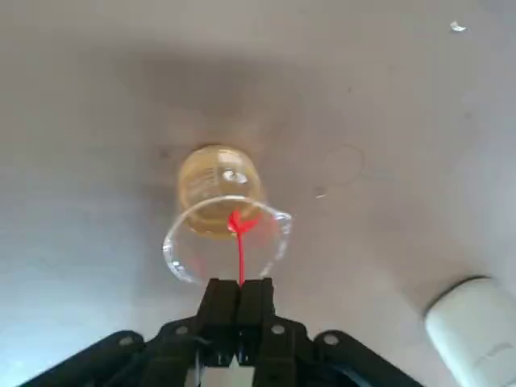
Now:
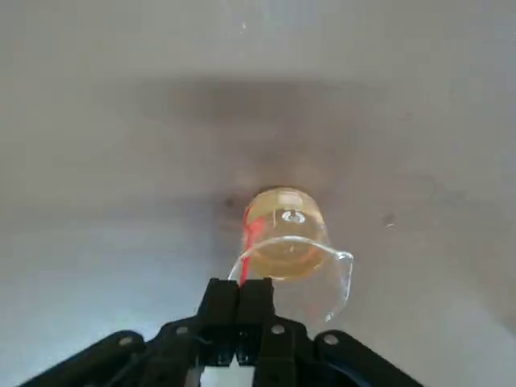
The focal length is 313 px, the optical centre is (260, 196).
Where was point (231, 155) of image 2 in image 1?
[170, 104]
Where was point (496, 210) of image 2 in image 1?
[410, 189]
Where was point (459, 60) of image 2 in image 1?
[397, 42]
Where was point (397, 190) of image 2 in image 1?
[329, 161]
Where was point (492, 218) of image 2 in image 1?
[406, 197]
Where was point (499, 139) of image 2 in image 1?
[421, 124]
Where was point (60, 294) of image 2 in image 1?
out of view
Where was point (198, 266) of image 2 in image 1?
[125, 221]
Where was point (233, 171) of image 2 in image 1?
[170, 122]
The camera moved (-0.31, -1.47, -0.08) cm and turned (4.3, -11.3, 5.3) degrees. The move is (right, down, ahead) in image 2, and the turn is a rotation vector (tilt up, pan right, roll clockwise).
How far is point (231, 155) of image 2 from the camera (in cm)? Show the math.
Match in image 1: (170, 104)
Lens distortion: small
Corrected for the turn = (170, 104) rotated by (-4.3, 11.3, -5.3) degrees = (228, 137)
Shift in y = 137 - 155 = -18 px
Pixels from centre = 137 - 196 = -59 px
Depth = (focal length * move down - pixels from centre * move ahead) / shift = (313 * (-1.47) - (-59) * (-0.08)) / (-18) = (-460.11 - 4.72) / (-18) = -464.83 / (-18) = 25.8 cm
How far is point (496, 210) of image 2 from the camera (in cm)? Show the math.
Match in image 1: (410, 189)
Lens distortion: small
Corrected for the turn = (410, 189) rotated by (-4.3, 11.3, -5.3) degrees = (494, 194)
Shift in y = 194 - 210 = -16 px
Pixels from centre = 194 - 196 = -2 px
Depth = (focal length * move down - pixels from centre * move ahead) / shift = (313 * (-1.47) - (-2) * (-0.08)) / (-16) = (-460.11 - 0.16) / (-16) = -460.27 / (-16) = 28.8 cm
